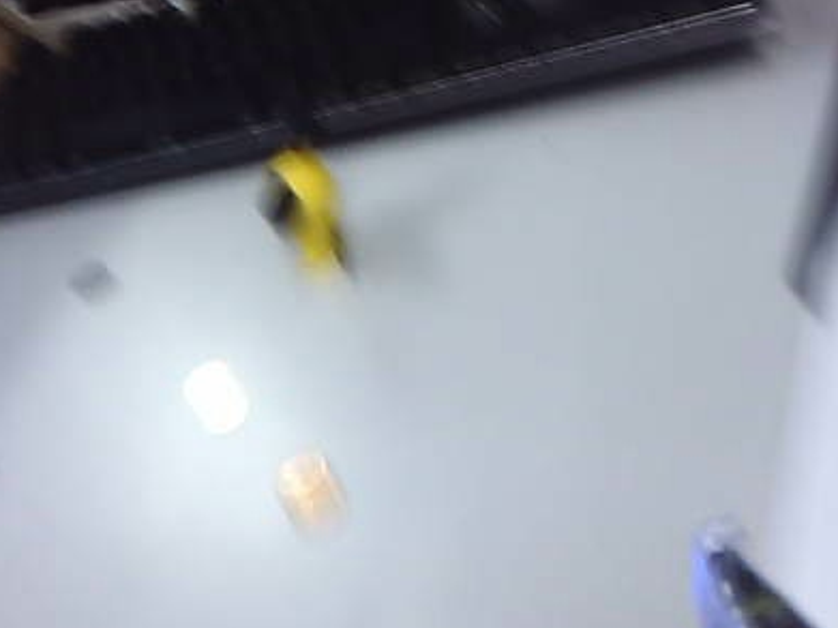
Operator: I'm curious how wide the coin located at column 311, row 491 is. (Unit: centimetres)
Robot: 2.1 cm
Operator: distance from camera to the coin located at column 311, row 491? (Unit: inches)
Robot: 12.9 in
